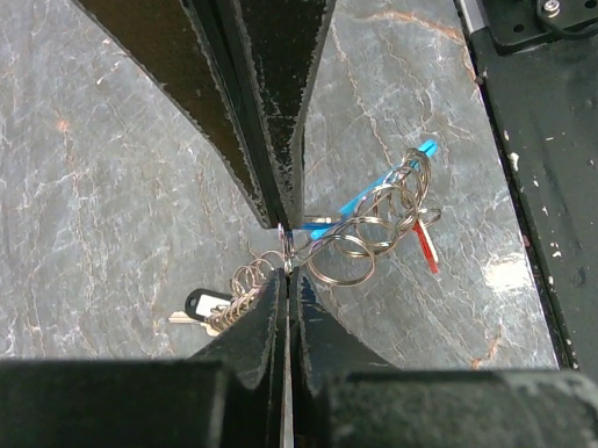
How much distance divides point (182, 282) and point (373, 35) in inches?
8.97

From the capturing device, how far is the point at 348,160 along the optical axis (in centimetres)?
31.0

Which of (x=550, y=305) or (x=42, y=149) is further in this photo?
(x=42, y=149)

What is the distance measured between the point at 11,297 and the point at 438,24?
41.2 centimetres

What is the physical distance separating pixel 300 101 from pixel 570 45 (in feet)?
0.866

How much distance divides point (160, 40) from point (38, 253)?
39.3 cm

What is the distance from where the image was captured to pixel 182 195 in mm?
355

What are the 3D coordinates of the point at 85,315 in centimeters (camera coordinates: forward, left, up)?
(35.6, 16.9, -7.2)

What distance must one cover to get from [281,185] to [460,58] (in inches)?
9.59

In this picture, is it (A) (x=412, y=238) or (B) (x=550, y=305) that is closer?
(B) (x=550, y=305)

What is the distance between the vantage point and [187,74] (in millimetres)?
76

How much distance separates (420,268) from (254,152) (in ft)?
0.639

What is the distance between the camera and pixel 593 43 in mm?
268

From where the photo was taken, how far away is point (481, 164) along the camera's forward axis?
0.902 ft

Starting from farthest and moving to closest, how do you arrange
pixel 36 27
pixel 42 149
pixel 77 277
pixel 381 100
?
pixel 36 27, pixel 42 149, pixel 77 277, pixel 381 100

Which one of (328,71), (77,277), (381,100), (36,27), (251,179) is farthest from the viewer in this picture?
(36,27)

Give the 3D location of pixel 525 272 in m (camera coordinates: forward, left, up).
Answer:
(0.248, -0.123, -0.026)

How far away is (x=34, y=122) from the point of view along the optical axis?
1.508 feet

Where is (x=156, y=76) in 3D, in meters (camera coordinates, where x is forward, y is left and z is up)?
(0.076, 0.024, 0.025)

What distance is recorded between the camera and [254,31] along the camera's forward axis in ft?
0.228

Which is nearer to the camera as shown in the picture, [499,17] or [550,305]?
[550,305]

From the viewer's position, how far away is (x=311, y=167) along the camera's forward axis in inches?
12.57

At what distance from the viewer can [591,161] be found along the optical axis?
25.1 cm
